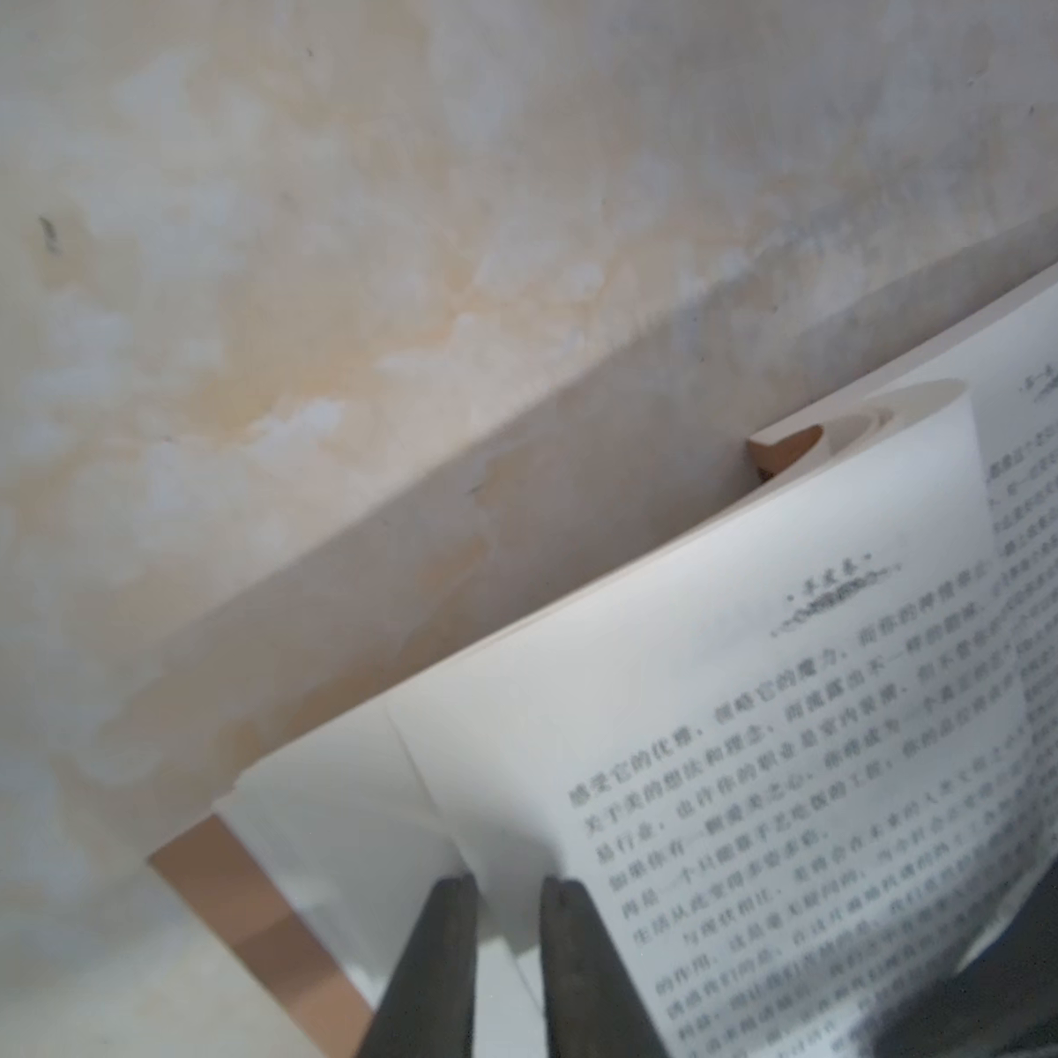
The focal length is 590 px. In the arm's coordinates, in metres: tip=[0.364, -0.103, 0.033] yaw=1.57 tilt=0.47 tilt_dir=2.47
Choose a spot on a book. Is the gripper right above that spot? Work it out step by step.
Book: pixel (803, 733)
Spot straight below the gripper: (478, 872)
Gap right in the picture: about 0.054 m
Gap up in the picture: about 0.019 m
Picture right, in the arm's axes = (cos(yaw), sin(yaw)) = (cos(1.57), sin(1.57)) = (0.001, 1.000)
Picture up, in the arm's axes = (-sin(yaw), cos(yaw)) = (-1.000, 0.001)
Move = gap right * picture right + gap up * picture up = 0.054 * (0.001, 1.000) + 0.019 * (-1.000, 0.001) = (-0.019, 0.054) m
Goal = tip + move = (0.364, -0.103) + (-0.019, 0.054) = (0.345, -0.049) m
Length of the move = sqrt((-0.019)^2 + 0.054^2) = 0.057 m
Lined up (within 0.02 m)? 0.057 >= 0.02, so no
